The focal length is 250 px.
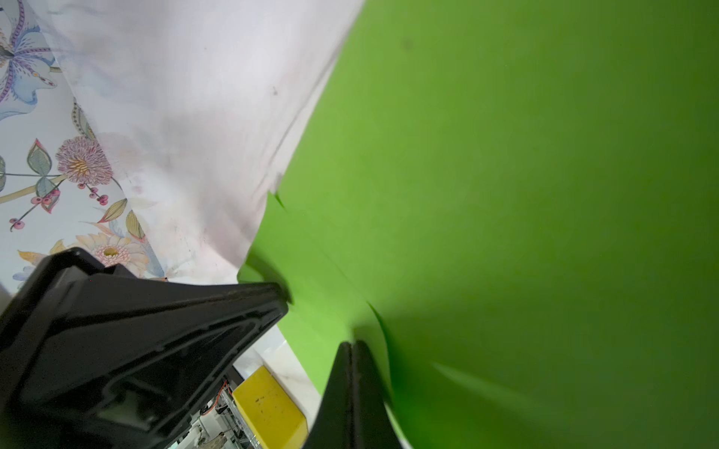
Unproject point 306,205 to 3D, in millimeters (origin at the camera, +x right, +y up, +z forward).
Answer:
(-14, 2, 81)

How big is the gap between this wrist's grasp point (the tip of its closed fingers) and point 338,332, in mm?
9

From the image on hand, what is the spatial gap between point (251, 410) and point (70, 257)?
0.156m

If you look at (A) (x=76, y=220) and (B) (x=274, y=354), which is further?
(A) (x=76, y=220)

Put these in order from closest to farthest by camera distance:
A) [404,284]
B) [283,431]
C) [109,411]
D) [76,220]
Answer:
1. [404,284]
2. [109,411]
3. [283,431]
4. [76,220]

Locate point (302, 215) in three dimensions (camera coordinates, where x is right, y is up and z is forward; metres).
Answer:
(-0.016, -0.001, 0.085)

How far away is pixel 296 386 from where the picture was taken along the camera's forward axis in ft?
0.583

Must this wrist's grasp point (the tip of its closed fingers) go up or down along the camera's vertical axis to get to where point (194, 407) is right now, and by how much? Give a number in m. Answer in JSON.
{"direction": "down", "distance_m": 0.036}

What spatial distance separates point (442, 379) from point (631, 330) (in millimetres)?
46

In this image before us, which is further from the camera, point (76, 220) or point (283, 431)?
point (76, 220)

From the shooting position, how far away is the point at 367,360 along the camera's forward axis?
81mm

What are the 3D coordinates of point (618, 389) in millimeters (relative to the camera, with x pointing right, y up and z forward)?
(46, -28, 43)

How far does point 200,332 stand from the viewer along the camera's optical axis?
103mm

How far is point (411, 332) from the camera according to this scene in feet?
0.236

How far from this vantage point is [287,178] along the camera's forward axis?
83mm

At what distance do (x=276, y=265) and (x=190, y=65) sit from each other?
8.2cm

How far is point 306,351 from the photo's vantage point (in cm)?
13.3

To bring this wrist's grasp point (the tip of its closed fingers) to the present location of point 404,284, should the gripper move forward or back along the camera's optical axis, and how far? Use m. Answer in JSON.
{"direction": "back", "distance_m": 0.028}

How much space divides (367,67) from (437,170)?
0.023 m

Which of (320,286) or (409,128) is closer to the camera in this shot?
(409,128)

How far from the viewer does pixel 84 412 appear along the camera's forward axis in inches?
3.34

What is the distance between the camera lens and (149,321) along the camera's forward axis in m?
0.095

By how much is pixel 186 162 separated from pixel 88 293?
7.8cm

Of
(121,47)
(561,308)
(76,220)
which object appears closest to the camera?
(561,308)

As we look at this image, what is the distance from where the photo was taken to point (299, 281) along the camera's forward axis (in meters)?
0.108

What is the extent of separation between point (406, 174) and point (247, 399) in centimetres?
23.0

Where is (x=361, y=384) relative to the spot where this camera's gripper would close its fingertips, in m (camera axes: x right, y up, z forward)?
(0.004, 0.005, -0.023)
